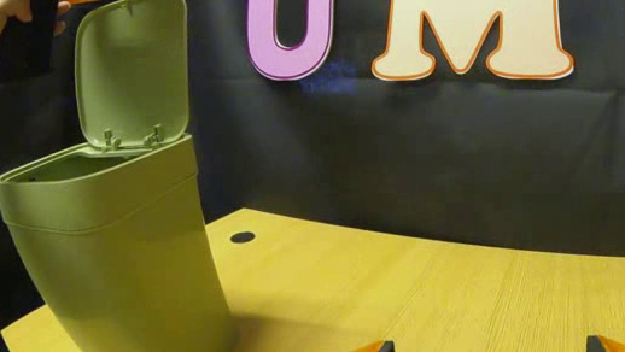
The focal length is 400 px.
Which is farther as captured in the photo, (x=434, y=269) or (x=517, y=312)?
(x=434, y=269)

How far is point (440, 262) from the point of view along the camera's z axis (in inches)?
24.65

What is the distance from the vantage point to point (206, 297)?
17.08 inches

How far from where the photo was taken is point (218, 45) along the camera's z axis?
922 mm

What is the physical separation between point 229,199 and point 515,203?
0.706 m

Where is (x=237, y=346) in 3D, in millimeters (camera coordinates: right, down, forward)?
(-119, 237, 469)

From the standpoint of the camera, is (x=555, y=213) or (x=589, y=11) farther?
(x=555, y=213)

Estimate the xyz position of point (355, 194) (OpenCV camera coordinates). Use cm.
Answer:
(8.8, 4.2, 81.1)

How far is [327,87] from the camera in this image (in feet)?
2.588

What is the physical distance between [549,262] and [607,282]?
115 mm

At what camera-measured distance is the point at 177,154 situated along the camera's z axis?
0.386 m

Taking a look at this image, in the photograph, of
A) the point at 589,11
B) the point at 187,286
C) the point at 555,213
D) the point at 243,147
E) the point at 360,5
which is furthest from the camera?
the point at 243,147

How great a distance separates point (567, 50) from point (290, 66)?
546 mm

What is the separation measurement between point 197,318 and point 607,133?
663 millimetres

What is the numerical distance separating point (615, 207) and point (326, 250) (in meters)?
0.532

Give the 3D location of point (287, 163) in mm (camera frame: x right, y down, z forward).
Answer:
(-57, -33, 894)

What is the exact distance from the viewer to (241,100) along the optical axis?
0.923m

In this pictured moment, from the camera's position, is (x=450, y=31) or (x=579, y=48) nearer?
(x=579, y=48)

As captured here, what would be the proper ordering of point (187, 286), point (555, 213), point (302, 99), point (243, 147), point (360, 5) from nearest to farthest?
point (187, 286)
point (555, 213)
point (360, 5)
point (302, 99)
point (243, 147)

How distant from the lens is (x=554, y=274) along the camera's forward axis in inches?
20.31

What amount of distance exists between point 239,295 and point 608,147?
0.660 m

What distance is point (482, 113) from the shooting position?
62.1cm

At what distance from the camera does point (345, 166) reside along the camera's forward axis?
0.808 m
